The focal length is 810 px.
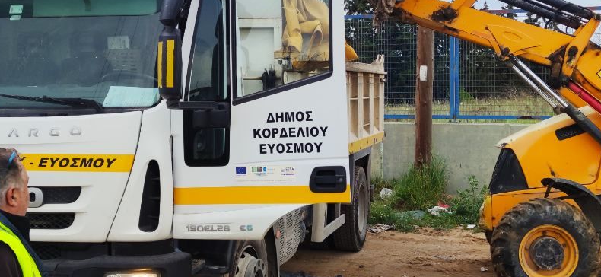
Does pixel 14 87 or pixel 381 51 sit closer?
pixel 14 87

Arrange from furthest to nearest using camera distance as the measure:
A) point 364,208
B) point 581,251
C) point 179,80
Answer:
point 364,208, point 581,251, point 179,80

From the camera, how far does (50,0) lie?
456 cm

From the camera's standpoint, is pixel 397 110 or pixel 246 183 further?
pixel 397 110

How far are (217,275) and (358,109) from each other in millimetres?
2736

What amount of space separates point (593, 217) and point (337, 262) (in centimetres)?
262

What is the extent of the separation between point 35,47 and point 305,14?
4.98 ft

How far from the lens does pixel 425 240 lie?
8929 millimetres

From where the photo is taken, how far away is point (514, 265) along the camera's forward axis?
6.03 metres

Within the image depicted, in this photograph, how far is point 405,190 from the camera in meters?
10.8

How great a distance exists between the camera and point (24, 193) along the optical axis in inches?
106

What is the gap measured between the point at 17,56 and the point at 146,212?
116cm

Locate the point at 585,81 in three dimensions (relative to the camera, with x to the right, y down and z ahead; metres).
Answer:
(2.23, -0.44, 6.28)

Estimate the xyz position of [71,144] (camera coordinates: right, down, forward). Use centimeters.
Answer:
(-116, 3, 417)

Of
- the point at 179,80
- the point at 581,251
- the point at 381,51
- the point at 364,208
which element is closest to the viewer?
the point at 179,80

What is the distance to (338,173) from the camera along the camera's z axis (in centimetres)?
467

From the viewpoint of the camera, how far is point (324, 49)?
15.5 feet

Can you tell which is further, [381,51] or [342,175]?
[381,51]

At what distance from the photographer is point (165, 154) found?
170 inches

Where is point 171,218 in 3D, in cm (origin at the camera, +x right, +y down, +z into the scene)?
(-68, 42, 435)

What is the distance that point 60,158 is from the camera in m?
4.17

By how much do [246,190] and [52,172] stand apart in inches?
41.0

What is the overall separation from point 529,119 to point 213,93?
7.34 meters
